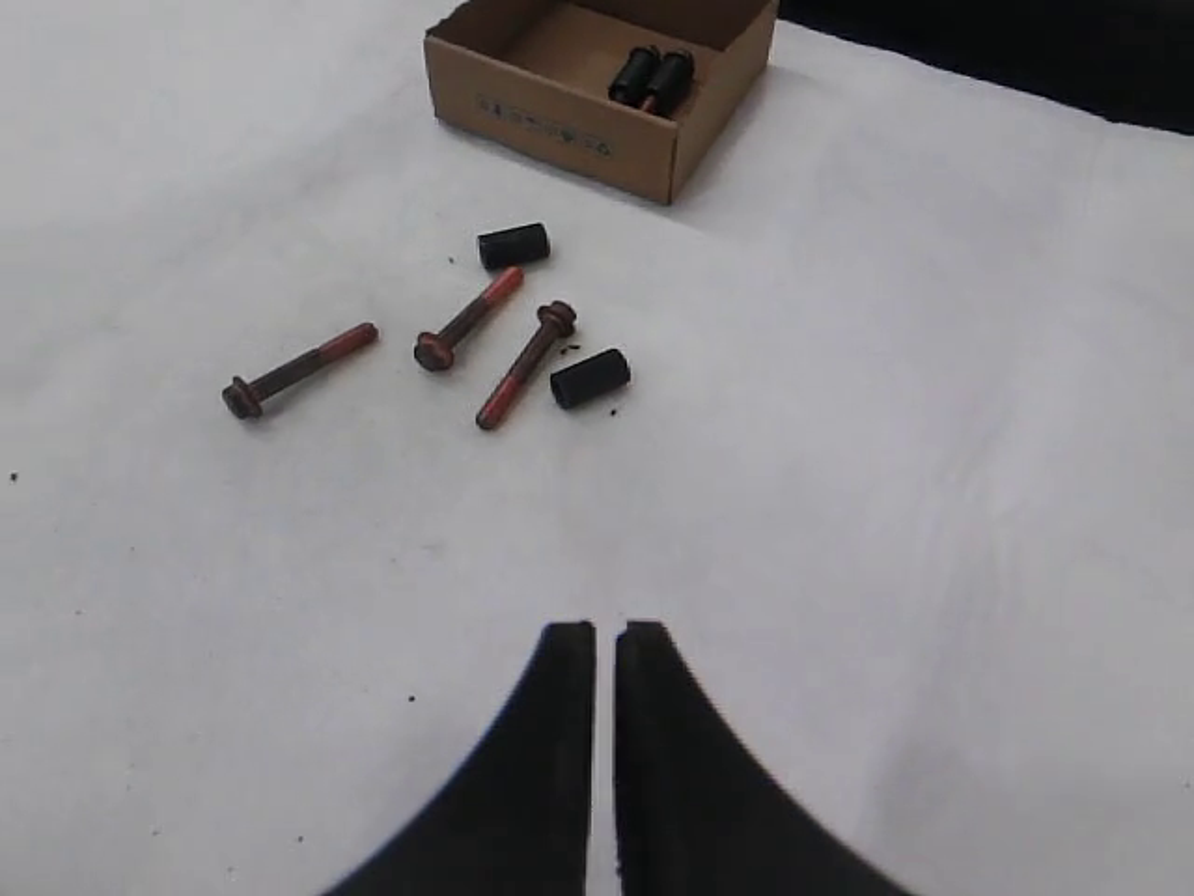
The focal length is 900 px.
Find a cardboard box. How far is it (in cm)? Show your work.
Location: (549, 124)
Edge pixels: (431, 102), (743, 102)
Size in pixels = 743 - 431 = 312 px
Actual size: about 18.3 cm
Depth = focal length * actual size / size in pixels = 900 * 18.3 / 312 = 52.8 cm
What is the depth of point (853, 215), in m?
0.498
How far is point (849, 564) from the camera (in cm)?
37.8
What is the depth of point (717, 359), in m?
0.439
